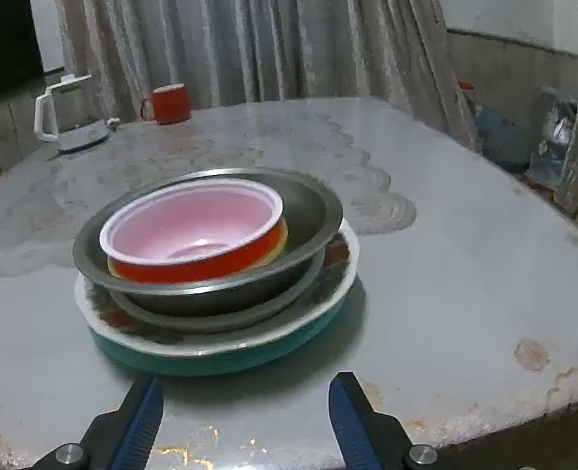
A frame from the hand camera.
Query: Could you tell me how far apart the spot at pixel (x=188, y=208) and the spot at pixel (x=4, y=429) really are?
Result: about 20.8 centimeters
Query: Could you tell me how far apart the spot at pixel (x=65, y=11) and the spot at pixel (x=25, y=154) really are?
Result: about 97.0 centimeters
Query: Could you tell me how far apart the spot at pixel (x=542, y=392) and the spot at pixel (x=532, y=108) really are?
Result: about 276.3 centimeters
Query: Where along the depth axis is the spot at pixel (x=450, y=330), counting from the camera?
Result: about 24.0 centimeters
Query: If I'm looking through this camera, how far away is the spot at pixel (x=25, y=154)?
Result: about 201.0 centimeters
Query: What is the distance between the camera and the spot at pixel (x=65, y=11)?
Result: about 157.4 centimeters
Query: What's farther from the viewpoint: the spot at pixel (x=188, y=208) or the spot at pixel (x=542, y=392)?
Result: the spot at pixel (x=188, y=208)
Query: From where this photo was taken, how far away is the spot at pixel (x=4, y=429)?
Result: about 16.8 centimeters
